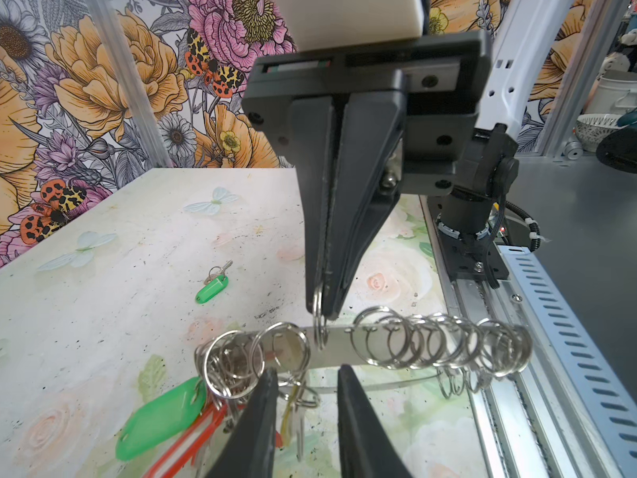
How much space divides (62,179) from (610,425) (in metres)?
0.90

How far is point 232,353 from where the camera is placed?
0.358ft

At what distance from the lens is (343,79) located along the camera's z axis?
10.3 cm

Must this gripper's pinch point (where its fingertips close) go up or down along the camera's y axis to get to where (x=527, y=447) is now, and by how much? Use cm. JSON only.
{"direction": "down", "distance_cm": 10.7}

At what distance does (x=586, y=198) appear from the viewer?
1.570ft

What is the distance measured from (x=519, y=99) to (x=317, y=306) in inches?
14.38

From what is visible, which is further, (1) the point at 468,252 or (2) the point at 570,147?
(2) the point at 570,147

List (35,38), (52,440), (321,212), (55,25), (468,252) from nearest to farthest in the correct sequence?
(321,212)
(52,440)
(468,252)
(35,38)
(55,25)

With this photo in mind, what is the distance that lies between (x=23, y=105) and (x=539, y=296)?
35.13 inches

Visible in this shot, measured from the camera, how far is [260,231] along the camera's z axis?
47.2cm

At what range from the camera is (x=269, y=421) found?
74mm

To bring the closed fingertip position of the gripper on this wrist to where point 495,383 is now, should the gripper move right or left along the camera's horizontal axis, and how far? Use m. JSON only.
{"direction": "right", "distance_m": 0.170}

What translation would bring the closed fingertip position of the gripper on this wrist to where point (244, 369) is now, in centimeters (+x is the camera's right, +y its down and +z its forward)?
(-2.5, 0.1, 1.3)

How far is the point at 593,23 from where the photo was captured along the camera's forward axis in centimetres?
48.9

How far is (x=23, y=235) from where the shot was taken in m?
0.50

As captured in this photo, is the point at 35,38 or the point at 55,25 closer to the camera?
the point at 35,38

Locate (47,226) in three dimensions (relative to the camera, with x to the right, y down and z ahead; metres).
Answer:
(-0.568, -0.024, 0.537)

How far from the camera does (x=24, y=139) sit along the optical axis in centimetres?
48.7

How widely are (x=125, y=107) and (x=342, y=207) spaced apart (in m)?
0.86

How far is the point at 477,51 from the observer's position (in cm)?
9.6

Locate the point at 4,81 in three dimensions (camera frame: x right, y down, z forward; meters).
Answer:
(-0.569, -0.267, 0.451)

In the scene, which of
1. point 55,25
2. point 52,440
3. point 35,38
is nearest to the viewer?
point 52,440

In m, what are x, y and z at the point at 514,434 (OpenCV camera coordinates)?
(0.160, 0.150, 0.233)

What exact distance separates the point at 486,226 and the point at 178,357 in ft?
1.45

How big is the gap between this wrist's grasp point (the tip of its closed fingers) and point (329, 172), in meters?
0.07

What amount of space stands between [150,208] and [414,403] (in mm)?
583
